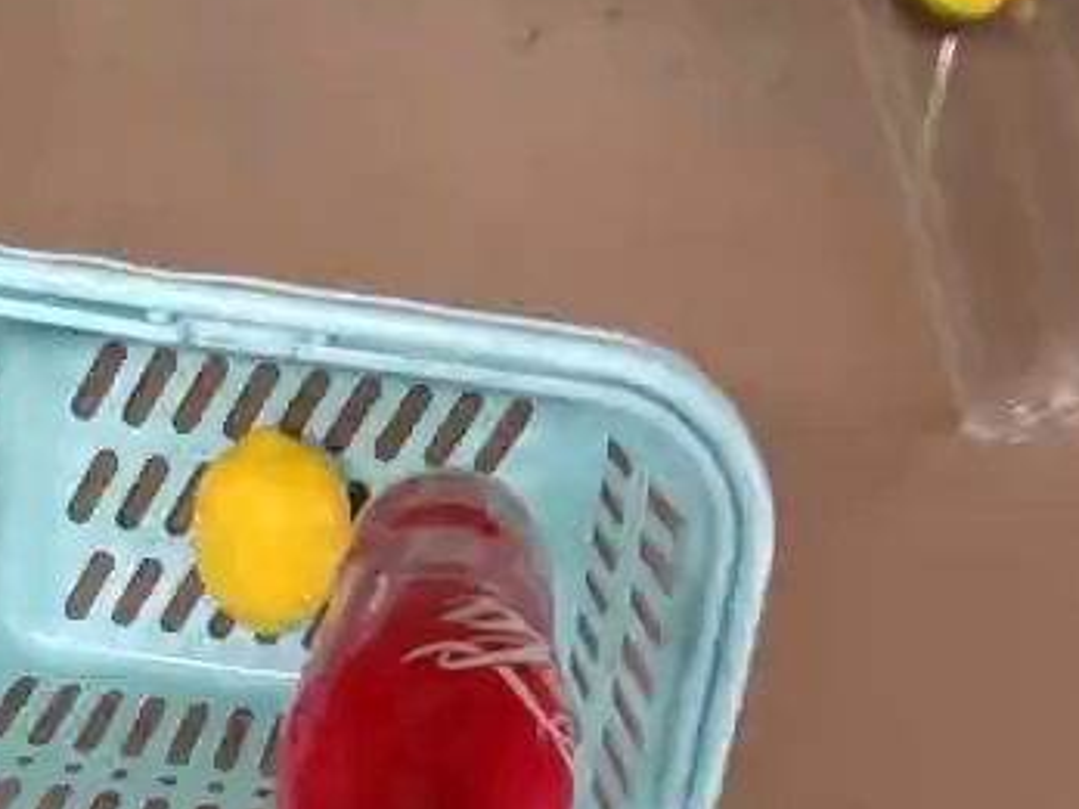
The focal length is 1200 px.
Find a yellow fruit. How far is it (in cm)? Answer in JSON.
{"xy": [274, 531], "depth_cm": 47.3}
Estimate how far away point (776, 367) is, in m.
0.513
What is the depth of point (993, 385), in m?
0.516
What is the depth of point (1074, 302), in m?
0.505
